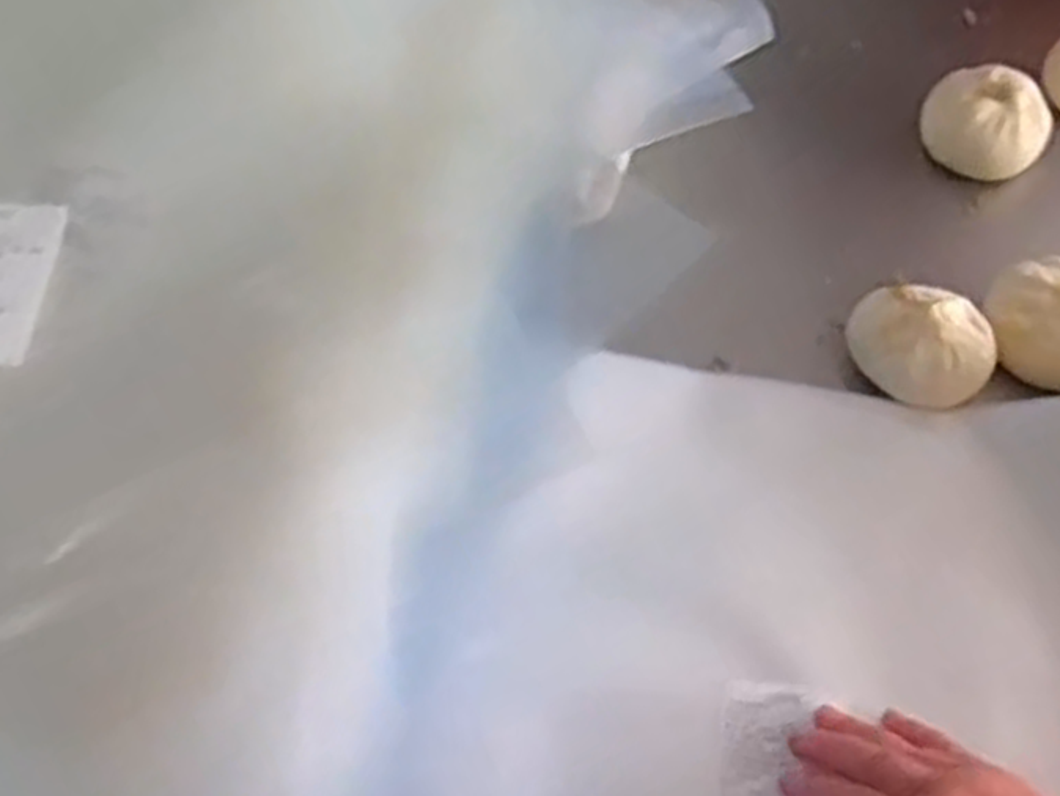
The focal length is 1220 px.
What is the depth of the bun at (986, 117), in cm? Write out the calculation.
Endpoints: (918, 124), (1054, 124)
Physical size ≈ 8.4 cm
Size in the image = 1054 − 918 = 136 px
Depth = focal length × physical size / size in the image = 1220 × 8.4 / 136 = 75.4 cm
